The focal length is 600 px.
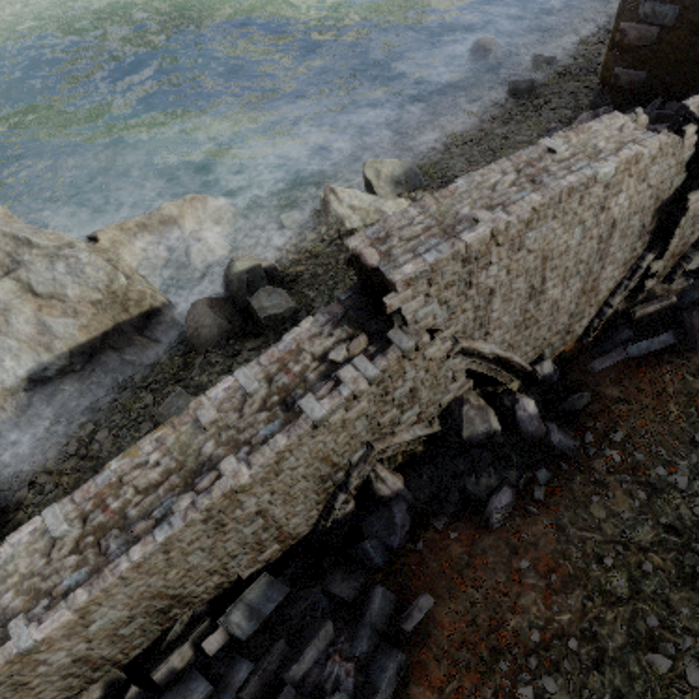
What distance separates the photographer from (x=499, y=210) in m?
5.88

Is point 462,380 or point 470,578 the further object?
point 462,380

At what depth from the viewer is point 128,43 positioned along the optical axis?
2231 centimetres

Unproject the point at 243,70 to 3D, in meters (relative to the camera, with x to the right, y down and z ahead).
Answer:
(-3.60, -9.67, 21.17)

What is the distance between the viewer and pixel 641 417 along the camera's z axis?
24.1ft

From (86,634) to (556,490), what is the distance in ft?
16.5

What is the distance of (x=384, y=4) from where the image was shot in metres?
23.2

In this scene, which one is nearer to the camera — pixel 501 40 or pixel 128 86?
pixel 501 40

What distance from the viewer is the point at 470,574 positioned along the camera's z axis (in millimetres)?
6459

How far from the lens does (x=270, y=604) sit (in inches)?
244

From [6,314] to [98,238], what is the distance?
2.74 m

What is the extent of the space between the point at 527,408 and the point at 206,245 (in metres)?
8.50

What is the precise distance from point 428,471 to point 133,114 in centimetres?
1732

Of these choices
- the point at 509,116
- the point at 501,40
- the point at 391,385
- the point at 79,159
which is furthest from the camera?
the point at 501,40

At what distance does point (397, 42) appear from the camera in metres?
21.3

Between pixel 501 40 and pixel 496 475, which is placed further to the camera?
pixel 501 40

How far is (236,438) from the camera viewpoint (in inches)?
220

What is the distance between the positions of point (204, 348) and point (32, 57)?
1738 centimetres

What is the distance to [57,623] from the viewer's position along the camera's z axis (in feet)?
15.7

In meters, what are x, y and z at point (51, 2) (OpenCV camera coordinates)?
(-11.27, -13.18, 23.69)

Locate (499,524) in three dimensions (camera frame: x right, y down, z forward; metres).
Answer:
(1.75, 2.02, 6.77)

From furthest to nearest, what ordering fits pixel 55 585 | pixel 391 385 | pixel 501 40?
pixel 501 40, pixel 391 385, pixel 55 585

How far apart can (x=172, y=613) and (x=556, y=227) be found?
18.5ft
